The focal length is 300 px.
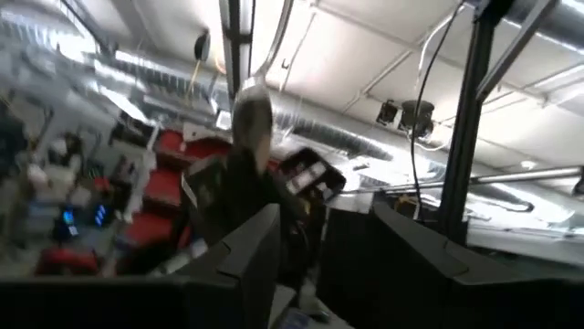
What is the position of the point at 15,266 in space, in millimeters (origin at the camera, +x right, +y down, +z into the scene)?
(-2967, 1047, 3113)

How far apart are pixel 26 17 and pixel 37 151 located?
5.377 ft

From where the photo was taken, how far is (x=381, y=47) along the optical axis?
276.2cm

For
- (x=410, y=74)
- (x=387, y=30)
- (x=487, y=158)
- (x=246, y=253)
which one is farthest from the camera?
(x=487, y=158)

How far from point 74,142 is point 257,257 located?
206.02 inches

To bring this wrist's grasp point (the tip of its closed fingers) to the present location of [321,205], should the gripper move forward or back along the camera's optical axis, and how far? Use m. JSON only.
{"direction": "forward", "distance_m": 0.146}

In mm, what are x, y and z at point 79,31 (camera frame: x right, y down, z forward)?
(-2656, -1683, 3619)

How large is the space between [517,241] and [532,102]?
279.2 cm

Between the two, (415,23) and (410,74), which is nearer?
(415,23)

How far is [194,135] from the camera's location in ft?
7.32

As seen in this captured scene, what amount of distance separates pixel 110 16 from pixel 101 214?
2576 mm

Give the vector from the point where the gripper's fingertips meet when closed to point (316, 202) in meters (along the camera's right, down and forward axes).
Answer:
(0.009, 0.011, 0.149)

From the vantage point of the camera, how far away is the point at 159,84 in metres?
4.17

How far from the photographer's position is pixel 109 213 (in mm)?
4150

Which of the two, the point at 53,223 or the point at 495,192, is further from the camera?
the point at 495,192

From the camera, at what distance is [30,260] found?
3.32 meters

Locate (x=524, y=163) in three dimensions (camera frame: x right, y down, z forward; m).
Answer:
(2.984, -0.059, 3.797)

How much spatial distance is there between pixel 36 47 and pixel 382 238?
543.4cm

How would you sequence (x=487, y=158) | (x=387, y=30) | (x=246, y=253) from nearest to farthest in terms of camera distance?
(x=246, y=253) < (x=387, y=30) < (x=487, y=158)

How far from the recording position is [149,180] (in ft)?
7.39

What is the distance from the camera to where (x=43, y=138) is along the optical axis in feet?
13.10

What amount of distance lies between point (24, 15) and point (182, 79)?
1847mm

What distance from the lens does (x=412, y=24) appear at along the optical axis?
2.40 meters

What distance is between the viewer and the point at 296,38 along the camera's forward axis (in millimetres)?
2989

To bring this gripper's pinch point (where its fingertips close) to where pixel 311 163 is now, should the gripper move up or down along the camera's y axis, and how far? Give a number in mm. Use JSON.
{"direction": "up", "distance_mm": 23}

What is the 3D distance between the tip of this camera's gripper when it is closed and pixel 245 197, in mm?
102

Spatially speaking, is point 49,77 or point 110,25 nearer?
point 110,25
